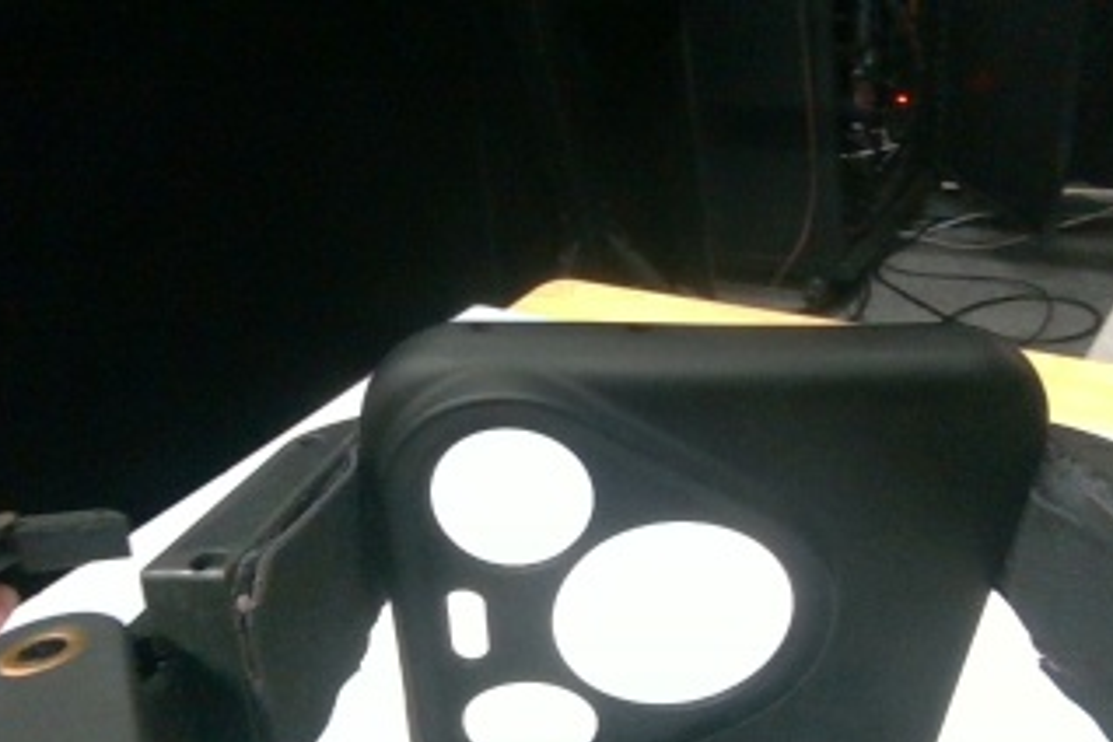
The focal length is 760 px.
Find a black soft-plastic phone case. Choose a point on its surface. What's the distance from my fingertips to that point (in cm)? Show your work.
Where the fingertips would meet: pixel (674, 463), depth ≈ 11.2 cm
Black soft-plastic phone case: pixel (698, 579), depth ≈ 8.6 cm
Ahead = object depth − fingertip depth = 8.6 − 11.2 = -2.6 cm
Right of the fingertips ≈ 0.1 cm
Down from the fingertips ≈ 1.2 cm
Distance = √(ahead² + right² + down²) = √((-2.6)² + 0.1² + 1.2²) = 2.9 cm
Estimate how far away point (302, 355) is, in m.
1.188
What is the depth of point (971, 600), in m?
0.089
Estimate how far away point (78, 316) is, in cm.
90.3
